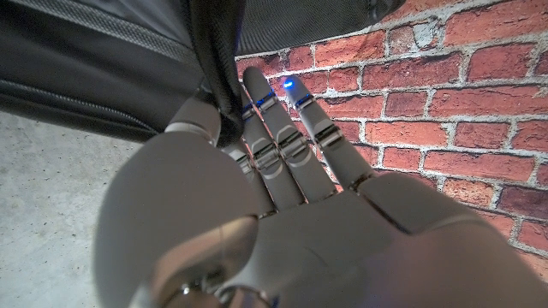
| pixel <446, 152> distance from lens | 468 mm |
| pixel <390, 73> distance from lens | 474 mm |
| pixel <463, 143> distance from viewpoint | 446 mm |
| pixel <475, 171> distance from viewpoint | 451 mm |
